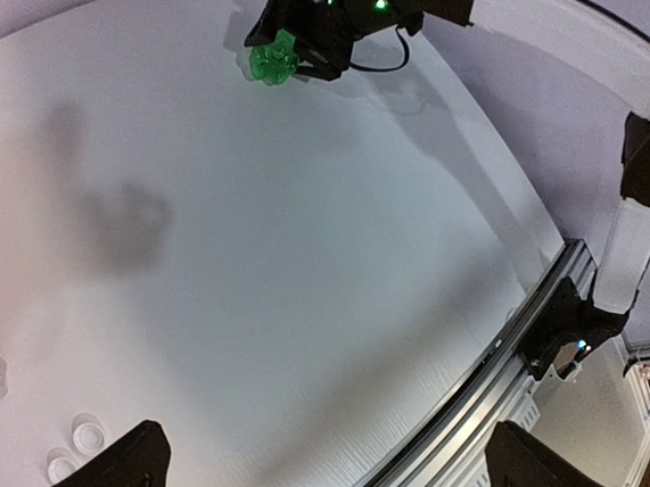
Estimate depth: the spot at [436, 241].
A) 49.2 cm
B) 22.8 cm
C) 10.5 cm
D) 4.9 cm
A
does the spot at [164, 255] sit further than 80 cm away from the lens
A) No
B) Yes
A
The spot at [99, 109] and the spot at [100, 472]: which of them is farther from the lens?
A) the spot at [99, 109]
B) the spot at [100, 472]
A
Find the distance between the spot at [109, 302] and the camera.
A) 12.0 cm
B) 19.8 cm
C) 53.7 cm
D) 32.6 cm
D
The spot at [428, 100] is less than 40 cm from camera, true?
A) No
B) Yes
A
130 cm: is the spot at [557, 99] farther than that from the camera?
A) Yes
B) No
B
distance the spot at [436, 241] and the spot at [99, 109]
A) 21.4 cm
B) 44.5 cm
B
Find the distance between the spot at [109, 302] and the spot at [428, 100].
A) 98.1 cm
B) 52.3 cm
B
